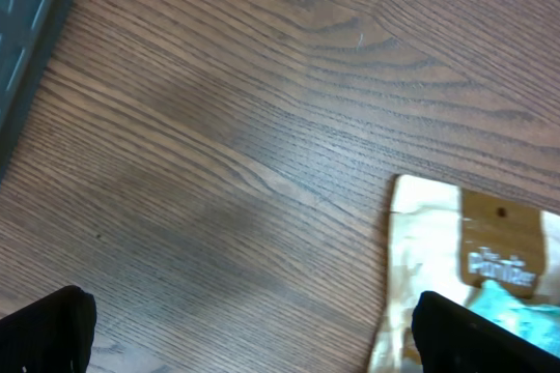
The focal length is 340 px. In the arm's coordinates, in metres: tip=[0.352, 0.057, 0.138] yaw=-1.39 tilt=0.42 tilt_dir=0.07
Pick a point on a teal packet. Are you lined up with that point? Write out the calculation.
Teal packet: at (538, 322)
Going straight down, the gripper lands at: (239, 226)
Error right in the picture ≈ 0.222 m
Error up in the picture ≈ -0.069 m
Picture right, in the arm's axes = (cos(yaw), sin(yaw)) = (cos(-1.39), sin(-1.39)) = (0.180, -0.984)
Picture up, in the arm's axes = (-sin(yaw), cos(yaw)) = (0.984, 0.180)
Move = error right * picture right + error up * picture up = 0.222 * (0.180, -0.984) + (-0.069) * (0.984, 0.180) = (-0.028, -0.231) m
New position = tip + move = (0.352, 0.057) + (-0.028, -0.231) = (0.324, -0.174) m
Distance to move = sqrt((-0.028)^2 + (-0.231)^2) = 0.233 m
Lined up (within 0.02 m)? 0.233 >= 0.02, so no
